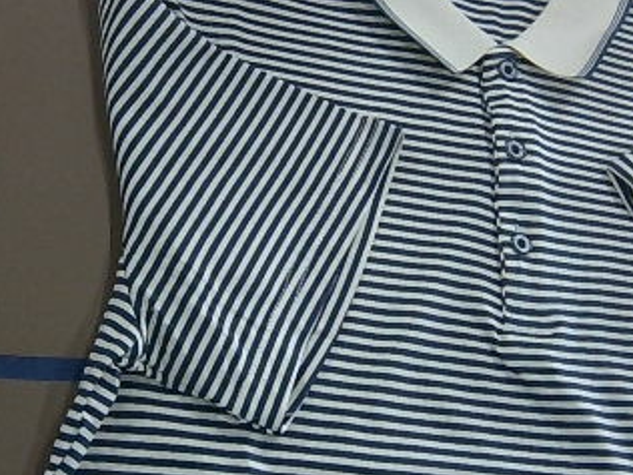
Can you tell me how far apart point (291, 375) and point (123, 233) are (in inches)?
3.80

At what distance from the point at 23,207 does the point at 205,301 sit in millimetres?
89

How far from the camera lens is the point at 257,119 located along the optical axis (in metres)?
0.452

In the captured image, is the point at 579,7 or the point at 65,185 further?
the point at 579,7

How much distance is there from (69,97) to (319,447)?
0.196 metres

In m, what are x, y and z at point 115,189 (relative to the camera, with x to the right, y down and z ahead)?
(-0.091, -0.022, 0.420)

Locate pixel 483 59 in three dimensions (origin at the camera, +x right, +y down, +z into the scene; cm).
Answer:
(8.8, -9.4, 50.2)

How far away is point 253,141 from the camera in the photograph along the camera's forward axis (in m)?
0.446

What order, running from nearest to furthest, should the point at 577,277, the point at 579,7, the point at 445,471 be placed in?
1. the point at 445,471
2. the point at 577,277
3. the point at 579,7

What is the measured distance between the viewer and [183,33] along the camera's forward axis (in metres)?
0.451

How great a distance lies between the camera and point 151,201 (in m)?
0.415

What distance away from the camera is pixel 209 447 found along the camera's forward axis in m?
0.382

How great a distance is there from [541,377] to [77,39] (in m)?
0.271

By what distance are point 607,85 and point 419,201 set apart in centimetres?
14.6

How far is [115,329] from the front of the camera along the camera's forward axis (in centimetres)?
38.7

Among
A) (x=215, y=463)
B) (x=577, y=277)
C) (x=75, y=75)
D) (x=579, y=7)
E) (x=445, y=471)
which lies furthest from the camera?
(x=579, y=7)

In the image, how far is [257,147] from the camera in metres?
0.446

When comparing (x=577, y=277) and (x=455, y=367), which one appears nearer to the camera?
(x=455, y=367)

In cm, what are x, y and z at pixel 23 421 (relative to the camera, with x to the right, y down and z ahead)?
(-11.8, 7.4, 36.7)

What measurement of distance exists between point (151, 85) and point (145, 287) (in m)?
0.100

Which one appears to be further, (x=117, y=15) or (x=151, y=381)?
(x=117, y=15)

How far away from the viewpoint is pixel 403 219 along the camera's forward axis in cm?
45.2

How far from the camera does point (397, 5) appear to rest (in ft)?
1.628
